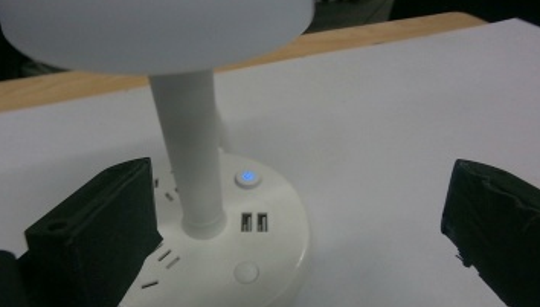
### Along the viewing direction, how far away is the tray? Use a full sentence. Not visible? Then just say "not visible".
not visible

### Checking: how far is the blue-lit button from my camera right now? Use a full sentence. Not visible? Then just say "not visible".
From the lens, the blue-lit button is about 20.2 centimeters away.

### Where in the image can you see a stem? Not visible? Then just say "not visible".
x=194, y=155

